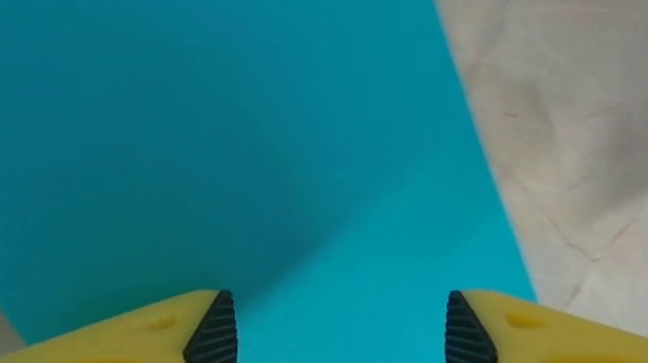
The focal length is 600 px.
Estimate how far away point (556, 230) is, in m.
0.16
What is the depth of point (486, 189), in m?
0.14
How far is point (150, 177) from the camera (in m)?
0.10
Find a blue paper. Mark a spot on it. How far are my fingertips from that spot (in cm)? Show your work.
Where the fingertips would meet: pixel (340, 320), depth ≈ 9.3 cm
Blue paper: pixel (214, 100), depth ≈ 10.0 cm
Ahead = object depth - fingertip depth = 10.0 - 9.3 = 0.7 cm
Right of the fingertips ≈ -2.1 cm
Down from the fingertips ≈ -3.4 cm
Straight-line distance = √(ahead² + right² + down²) = √(0.7² + (-2.1)² + (-3.4)²) = 4.1 cm
